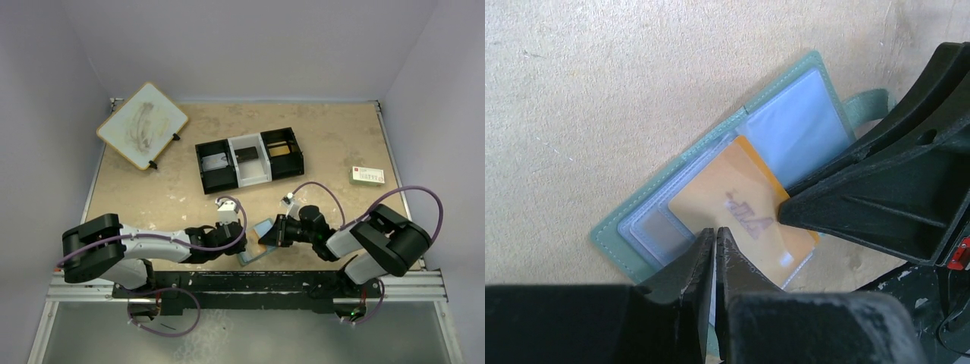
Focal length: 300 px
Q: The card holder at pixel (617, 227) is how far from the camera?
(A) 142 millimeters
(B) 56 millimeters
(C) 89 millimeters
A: A
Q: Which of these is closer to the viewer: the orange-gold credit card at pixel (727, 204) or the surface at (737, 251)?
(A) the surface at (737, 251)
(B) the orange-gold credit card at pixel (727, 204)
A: A
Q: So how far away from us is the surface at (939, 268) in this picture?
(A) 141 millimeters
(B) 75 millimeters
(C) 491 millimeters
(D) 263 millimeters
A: D
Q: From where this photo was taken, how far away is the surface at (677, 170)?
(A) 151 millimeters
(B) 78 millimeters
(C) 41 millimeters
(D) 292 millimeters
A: A
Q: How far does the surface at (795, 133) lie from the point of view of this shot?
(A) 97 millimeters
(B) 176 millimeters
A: B
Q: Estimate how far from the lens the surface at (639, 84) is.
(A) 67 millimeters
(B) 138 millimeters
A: B
